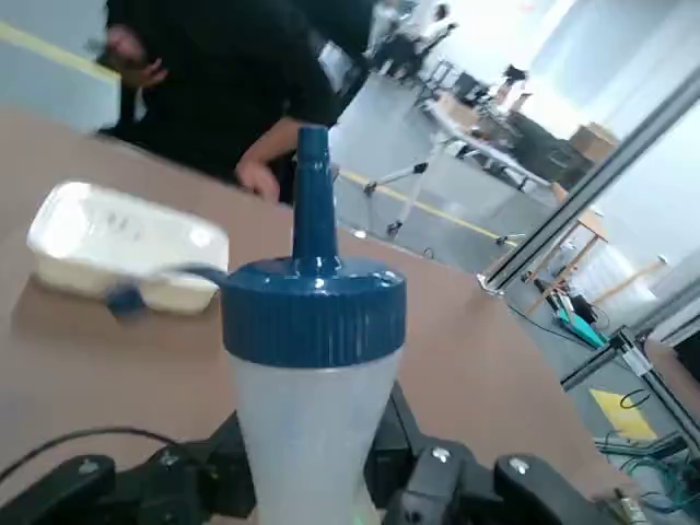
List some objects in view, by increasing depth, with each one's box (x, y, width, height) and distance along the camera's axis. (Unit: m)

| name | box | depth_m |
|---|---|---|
| white rectangular tray | [27, 182, 202, 131] | 0.437 |
| white folding table | [363, 101, 186, 135] | 2.388 |
| cardboard box | [439, 93, 41, 38] | 2.482 |
| yellow paper sheet | [590, 389, 67, 51] | 2.510 |
| cardboard box | [570, 122, 49, 40] | 2.795 |

